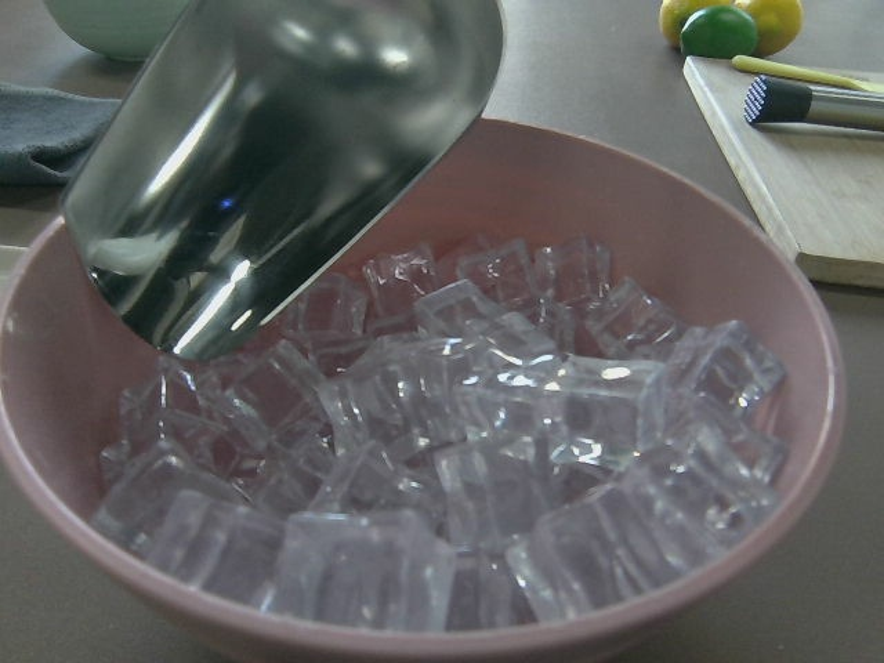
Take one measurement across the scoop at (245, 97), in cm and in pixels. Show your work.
Actual span: about 7.4 cm
Edge pixels: (175, 27), (371, 223)
Apparent span = sqrt((371 - 175)^2 + (223 - 27)^2) = 277 px
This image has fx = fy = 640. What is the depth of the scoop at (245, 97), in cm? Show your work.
Depth = focal length * actual span / apparent span = 640 * 7.4 / 277 = 17.1 cm
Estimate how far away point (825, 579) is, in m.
0.210
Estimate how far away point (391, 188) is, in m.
0.171
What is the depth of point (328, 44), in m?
0.167
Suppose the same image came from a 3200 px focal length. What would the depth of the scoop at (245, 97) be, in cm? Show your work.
Depth = focal length * actual span / apparent span = 3200 * 7.4 / 277 = 85.5 cm
